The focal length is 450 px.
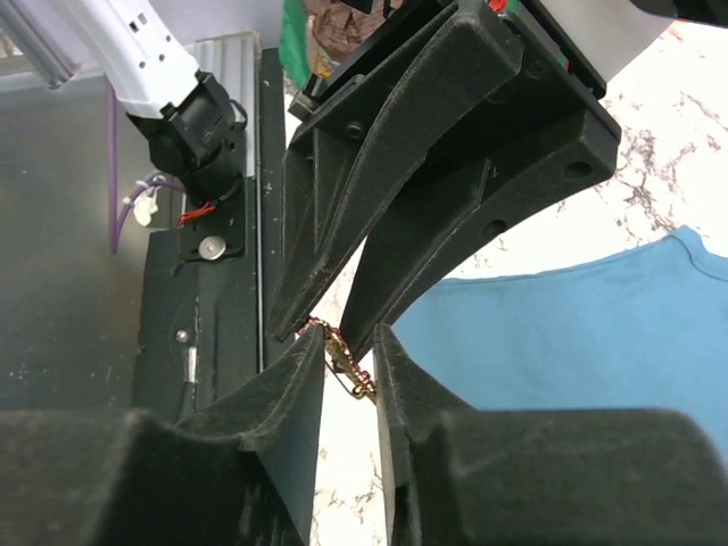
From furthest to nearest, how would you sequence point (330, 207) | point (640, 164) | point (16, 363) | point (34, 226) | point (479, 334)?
point (34, 226), point (640, 164), point (16, 363), point (479, 334), point (330, 207)

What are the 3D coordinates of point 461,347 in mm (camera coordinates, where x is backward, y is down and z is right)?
(-418, 67, 88)

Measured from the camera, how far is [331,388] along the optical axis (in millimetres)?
412

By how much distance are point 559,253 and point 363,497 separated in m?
0.30

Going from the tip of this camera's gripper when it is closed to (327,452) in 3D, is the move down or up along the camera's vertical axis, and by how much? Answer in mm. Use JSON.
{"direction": "down", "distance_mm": 134}

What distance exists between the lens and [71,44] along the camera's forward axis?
2.083 ft

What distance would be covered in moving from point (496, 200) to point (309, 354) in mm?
80

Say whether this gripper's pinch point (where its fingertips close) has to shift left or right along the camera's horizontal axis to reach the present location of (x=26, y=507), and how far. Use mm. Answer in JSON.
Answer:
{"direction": "left", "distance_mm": 17}

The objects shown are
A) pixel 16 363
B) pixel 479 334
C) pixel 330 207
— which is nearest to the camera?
pixel 330 207

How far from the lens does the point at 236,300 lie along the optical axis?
18.30 inches

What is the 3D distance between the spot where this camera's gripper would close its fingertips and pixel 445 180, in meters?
0.07

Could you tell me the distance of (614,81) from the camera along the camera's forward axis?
1.818 ft

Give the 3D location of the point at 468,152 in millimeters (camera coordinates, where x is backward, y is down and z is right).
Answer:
(-157, -43, 36)

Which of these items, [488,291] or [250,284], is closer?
[488,291]

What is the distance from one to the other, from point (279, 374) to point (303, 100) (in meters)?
0.12

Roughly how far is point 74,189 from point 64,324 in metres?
0.19

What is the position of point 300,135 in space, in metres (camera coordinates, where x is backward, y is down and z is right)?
(-0.173, -0.054, -0.026)

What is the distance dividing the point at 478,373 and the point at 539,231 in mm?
169

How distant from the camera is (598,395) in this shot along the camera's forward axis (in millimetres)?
386

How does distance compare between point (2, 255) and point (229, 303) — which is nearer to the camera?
point (229, 303)

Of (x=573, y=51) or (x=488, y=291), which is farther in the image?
(x=488, y=291)

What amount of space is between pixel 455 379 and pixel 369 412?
8.4 cm

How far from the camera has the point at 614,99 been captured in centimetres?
54.0

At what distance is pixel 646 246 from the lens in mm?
443

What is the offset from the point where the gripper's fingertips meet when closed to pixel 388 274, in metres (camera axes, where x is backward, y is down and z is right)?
(-0.021, -0.020, 0.014)

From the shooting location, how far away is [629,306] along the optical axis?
419 mm

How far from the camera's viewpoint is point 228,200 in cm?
51.8
